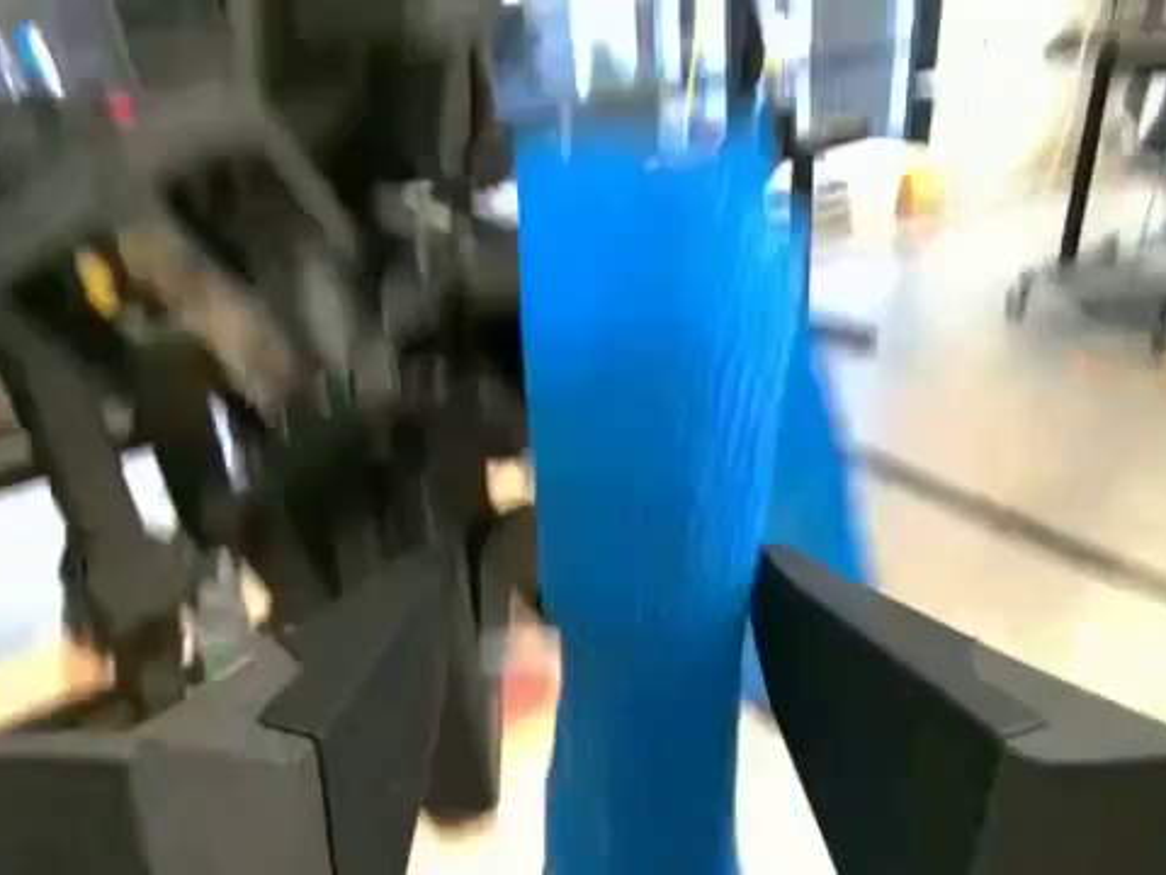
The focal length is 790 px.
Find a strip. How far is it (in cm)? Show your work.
Position in the image: (652, 489)
Edge pixels: (540, 508), (768, 499)
Apparent size = √((768 - 540)² + (508 - 499)²) = 228 px
Actual size ≈ 2.7 cm
Distance = focal length · actual size / apparent size = 790 · 2.7 / 228 = 9.4 cm
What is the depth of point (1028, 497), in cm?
220.8
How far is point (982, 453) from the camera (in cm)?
243.1
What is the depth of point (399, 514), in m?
0.160
